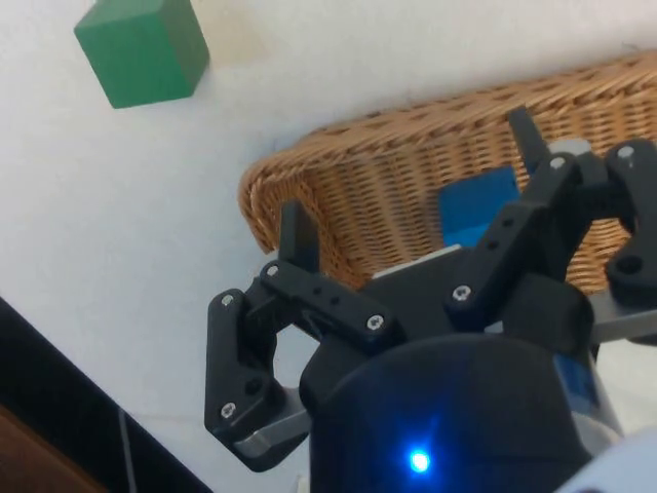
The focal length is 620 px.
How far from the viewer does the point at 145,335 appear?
0.591 meters

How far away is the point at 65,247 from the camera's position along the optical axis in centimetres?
51.7

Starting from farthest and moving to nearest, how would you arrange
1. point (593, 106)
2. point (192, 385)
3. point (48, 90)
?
point (192, 385) → point (48, 90) → point (593, 106)

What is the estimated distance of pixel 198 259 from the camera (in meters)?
0.513

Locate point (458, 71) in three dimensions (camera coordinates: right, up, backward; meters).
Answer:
(0.078, 0.113, -0.381)

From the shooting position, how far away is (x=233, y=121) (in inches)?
16.48

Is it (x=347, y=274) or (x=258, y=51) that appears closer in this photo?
(x=258, y=51)

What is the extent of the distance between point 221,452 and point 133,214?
1.181 ft

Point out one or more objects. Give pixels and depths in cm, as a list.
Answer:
- blue cube (479,201): 39.5 cm
- green cube (142,52): 33.6 cm
- wicker basket (411,205): 43.7 cm

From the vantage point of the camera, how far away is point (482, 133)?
395 mm

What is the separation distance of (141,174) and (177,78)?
0.129 m

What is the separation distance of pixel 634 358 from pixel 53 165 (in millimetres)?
501

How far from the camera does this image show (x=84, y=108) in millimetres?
423

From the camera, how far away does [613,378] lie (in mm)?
572

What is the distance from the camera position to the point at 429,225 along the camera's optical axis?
17.68 inches

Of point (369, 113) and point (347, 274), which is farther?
point (347, 274)

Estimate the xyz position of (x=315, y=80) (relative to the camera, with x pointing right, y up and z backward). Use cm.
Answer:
(-0.9, 11.1, -39.3)

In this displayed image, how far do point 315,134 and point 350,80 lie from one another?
39 millimetres
